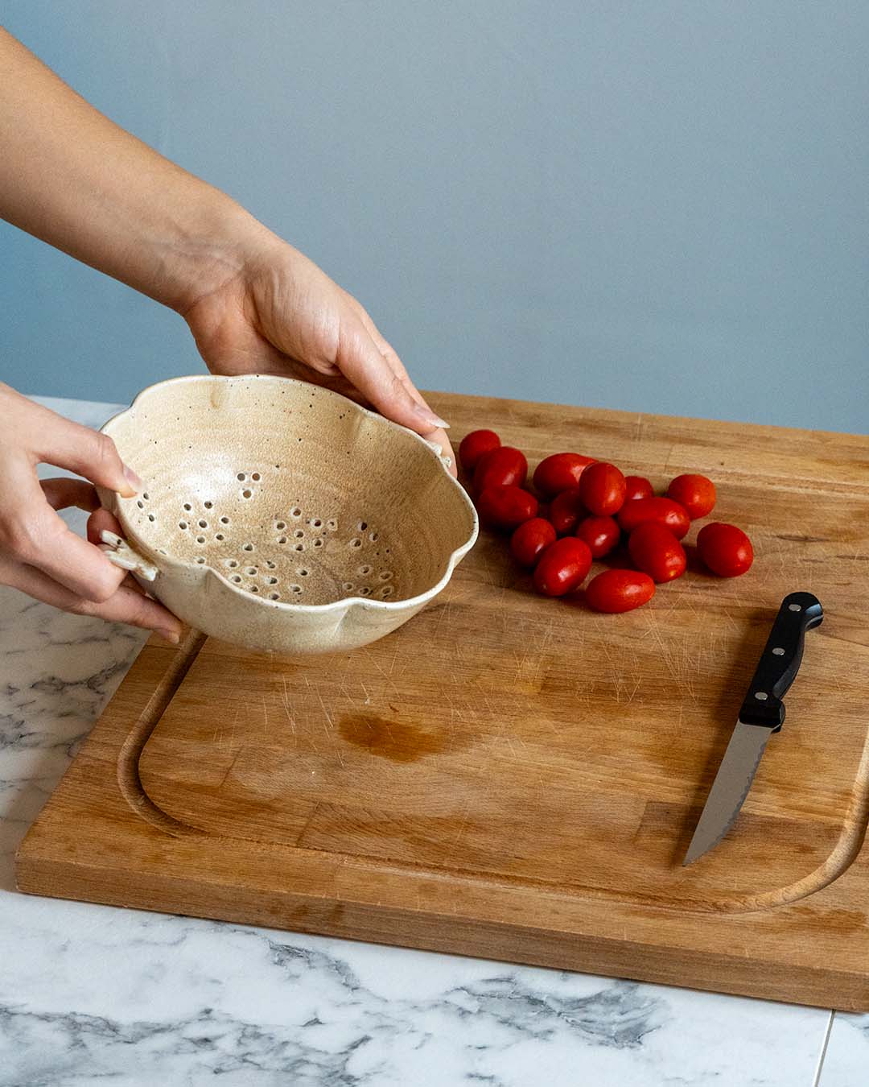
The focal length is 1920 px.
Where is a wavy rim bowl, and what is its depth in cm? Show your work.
Location: (289, 605)
Edge pixels: (100, 429), (468, 550)
Size in the image = sqrt((468 - 100)^2 + (550 - 429)^2) = 387 px
True size: about 17.4 cm
Depth = focal length * true size / size in the image = 1920 * 17.4 / 387 = 86.3 cm
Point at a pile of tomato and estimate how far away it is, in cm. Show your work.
Location: (595, 522)
Edge pixels: (469, 485), (750, 565)
Size in the image = sqrt((750 - 469)^2 + (565 - 485)^2) = 292 px
True size: about 15.6 cm
Depth = focal length * true size / size in the image = 1920 * 15.6 / 292 = 102.6 cm
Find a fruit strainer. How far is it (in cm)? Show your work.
Location: (282, 512)
Edge pixels: (103, 431), (459, 561)
Size in the image = sqrt((459 - 103)^2 + (561 - 431)^2) = 379 px
True size: about 19.3 cm
Depth = focal length * true size / size in the image = 1920 * 19.3 / 379 = 97.8 cm
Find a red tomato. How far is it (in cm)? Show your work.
Location: (655, 513)
Edge pixels: (619, 511), (689, 519)
Size in the image = sqrt((689 - 619)^2 + (519 - 511)^2) = 70 px
True size: about 3.7 cm
Depth = focal length * true size / size in the image = 1920 * 3.7 / 70 = 101.5 cm
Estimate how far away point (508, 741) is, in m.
0.909
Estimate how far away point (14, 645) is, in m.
1.002
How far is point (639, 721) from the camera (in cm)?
92.2
